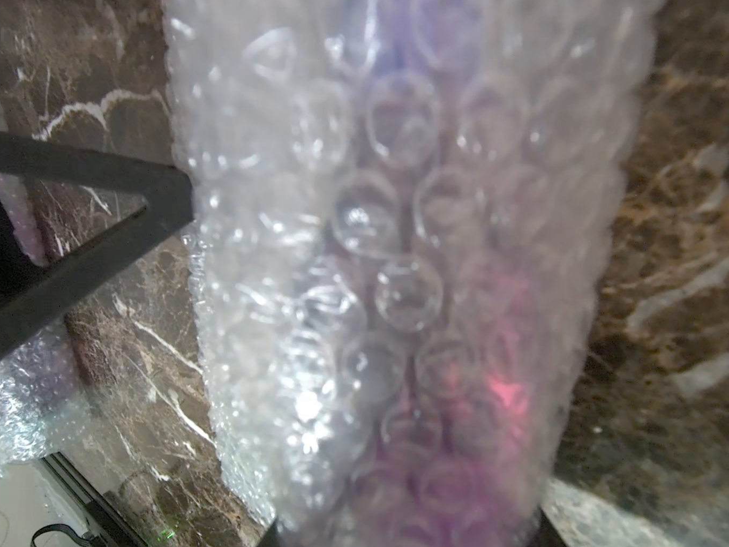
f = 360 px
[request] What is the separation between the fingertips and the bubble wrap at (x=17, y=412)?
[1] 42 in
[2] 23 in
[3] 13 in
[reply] 3
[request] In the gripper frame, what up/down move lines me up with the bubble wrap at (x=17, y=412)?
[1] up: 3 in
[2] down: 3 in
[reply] 2
